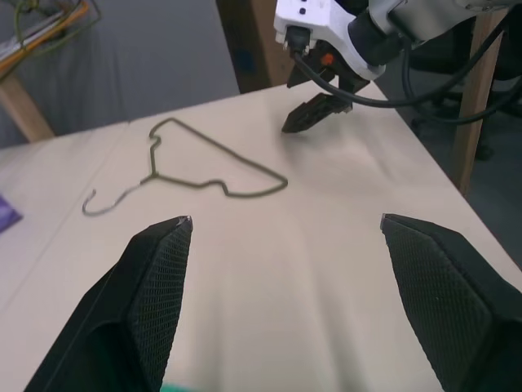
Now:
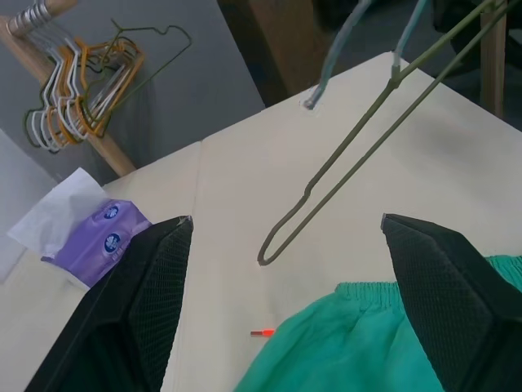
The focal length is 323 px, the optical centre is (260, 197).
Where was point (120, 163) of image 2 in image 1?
[30, 125]
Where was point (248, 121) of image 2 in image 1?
[183, 112]
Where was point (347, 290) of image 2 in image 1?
out of view
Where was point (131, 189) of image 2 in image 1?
[31, 163]
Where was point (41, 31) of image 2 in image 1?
out of view
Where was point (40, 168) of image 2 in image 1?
out of view
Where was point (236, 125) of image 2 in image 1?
[170, 113]
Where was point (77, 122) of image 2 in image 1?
out of view
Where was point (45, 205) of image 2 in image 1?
out of view
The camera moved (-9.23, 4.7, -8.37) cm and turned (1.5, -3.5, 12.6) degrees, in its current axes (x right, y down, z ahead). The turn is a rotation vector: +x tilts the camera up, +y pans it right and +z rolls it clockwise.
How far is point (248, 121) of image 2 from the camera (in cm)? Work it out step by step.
In image 1: (183, 112)
Lens distortion: small
With the camera's turn undone = (183, 112) rotated by (-1.5, 3.5, -12.6) degrees = (188, 138)
Shift in x = 188 − 248 = -60 px
Pixels from centre = 188 − 260 = -72 px
Depth = (focal length × move right − pixels from centre × move ahead) / shift = (323 × (-9.23) − (-72) × (-8.37)) / (-60) = (-2981.29 − 602.64) / (-60) = -3583.93 / (-60) = 59.7 cm
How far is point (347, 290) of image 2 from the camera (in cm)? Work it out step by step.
In image 1: out of view, so can't triangulate
Depth ≈ 23.0 cm
